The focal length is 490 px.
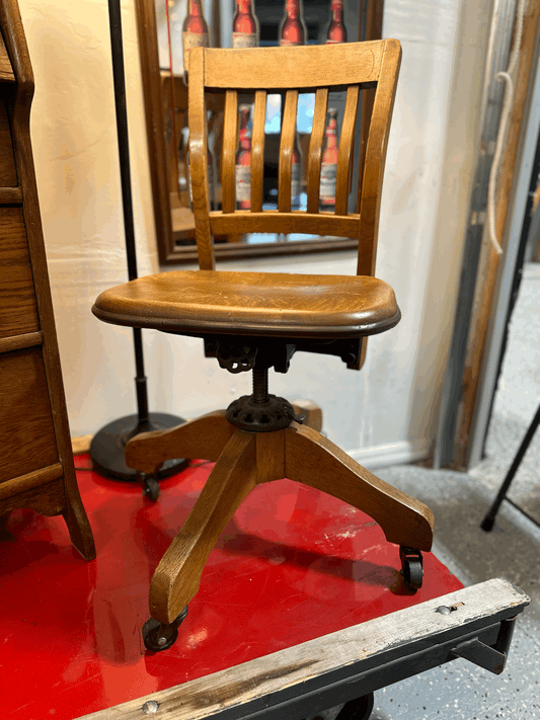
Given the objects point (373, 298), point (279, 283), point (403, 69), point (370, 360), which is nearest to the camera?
point (373, 298)

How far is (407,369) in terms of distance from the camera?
1.82m

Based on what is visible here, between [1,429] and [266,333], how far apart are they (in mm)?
473

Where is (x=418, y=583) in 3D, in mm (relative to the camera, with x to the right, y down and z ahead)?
(261, 392, 865)

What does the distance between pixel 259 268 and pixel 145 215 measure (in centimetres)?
37

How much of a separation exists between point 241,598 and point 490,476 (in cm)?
137

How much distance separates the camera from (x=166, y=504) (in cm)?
114

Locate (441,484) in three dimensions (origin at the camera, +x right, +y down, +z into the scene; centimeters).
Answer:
(64, 47, 185)

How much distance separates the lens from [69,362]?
1.41 m

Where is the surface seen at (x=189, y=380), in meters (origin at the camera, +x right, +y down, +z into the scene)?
(-0.25, 0.06, 1.57)

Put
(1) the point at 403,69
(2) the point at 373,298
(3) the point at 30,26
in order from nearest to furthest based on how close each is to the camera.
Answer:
1. (2) the point at 373,298
2. (3) the point at 30,26
3. (1) the point at 403,69

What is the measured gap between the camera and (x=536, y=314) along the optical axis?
2912 mm

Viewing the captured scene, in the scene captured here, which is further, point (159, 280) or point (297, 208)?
point (297, 208)

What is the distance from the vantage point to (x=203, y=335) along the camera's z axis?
779mm

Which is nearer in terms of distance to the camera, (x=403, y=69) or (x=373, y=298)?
(x=373, y=298)

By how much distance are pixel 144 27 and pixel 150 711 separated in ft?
4.58

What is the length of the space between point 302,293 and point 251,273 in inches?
10.9

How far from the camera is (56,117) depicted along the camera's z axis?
1.22 m

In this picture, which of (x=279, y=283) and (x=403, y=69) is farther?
(x=403, y=69)

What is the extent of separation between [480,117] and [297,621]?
4.93 ft

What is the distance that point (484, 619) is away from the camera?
77cm

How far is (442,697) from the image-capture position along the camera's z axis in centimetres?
108

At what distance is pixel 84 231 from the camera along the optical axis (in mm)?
1331
